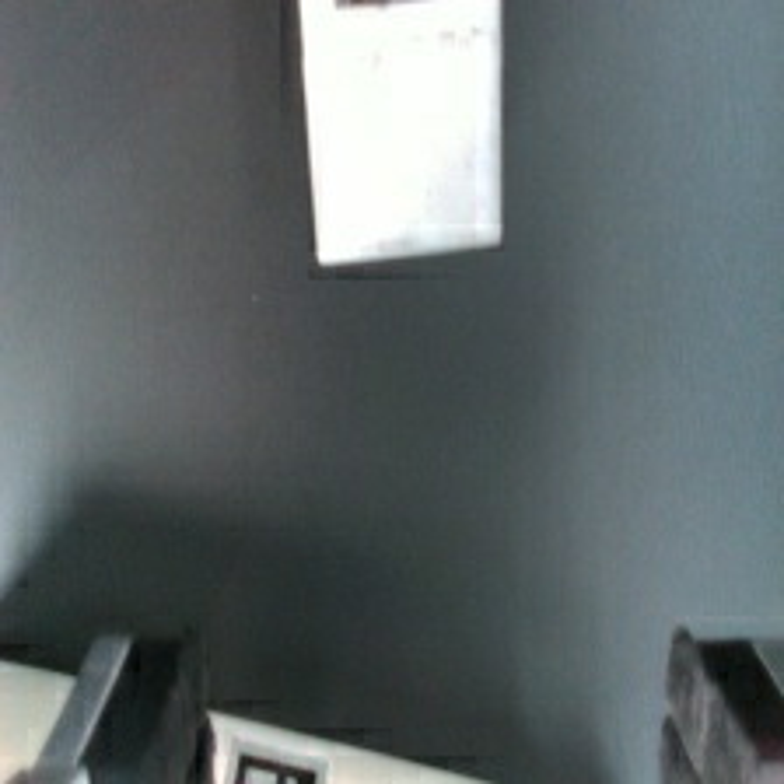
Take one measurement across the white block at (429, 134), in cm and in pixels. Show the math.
Physical span ≈ 3.1 cm
Opposite edges: (306, 134), (502, 134)
Span in pixels = 502 - 306 = 196 px
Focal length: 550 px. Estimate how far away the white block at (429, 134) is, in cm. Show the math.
Depth = focal length * physical span / span in pixels = 550 * 3.1 / 196 = 8.7 cm
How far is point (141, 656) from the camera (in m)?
0.077
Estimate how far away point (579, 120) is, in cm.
11.7
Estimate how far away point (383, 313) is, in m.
0.125
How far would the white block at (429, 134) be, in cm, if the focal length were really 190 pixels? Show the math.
Depth = focal length * physical span / span in pixels = 190 * 3.1 / 196 = 3.0 cm
